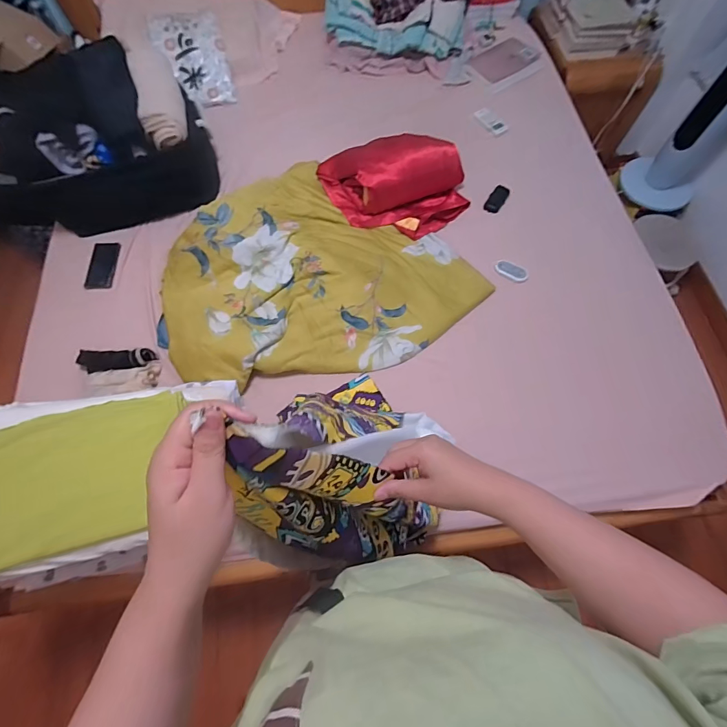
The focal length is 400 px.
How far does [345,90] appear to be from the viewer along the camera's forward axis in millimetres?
1500

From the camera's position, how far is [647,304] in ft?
3.726

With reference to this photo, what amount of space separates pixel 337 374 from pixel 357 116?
3.639ft

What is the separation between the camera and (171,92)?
105.9 cm

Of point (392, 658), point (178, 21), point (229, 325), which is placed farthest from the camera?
point (178, 21)

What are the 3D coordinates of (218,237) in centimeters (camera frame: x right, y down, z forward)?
(-38.9, -33.9, 106.2)

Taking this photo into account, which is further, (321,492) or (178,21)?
(178,21)

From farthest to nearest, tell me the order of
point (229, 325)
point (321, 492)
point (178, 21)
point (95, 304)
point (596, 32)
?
point (596, 32) > point (178, 21) > point (95, 304) > point (229, 325) > point (321, 492)

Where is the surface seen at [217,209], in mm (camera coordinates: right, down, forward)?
(-404, -426, 1098)

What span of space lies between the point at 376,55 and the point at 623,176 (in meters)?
1.156

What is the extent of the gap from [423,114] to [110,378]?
1.426m

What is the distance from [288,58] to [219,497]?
1.741 meters

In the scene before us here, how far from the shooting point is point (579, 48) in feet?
5.014

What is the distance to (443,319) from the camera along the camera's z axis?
110.7cm

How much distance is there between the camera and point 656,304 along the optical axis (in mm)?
1117

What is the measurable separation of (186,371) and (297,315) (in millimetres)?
308

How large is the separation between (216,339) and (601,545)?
0.876 m

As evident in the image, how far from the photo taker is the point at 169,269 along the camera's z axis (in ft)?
3.674

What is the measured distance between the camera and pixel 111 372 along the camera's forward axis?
99.1 cm

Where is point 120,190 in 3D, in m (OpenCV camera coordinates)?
(-0.910, -0.648, 1.485)

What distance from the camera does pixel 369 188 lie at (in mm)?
1074

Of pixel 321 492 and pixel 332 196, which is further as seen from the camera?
pixel 332 196

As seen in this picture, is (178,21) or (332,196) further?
(178,21)
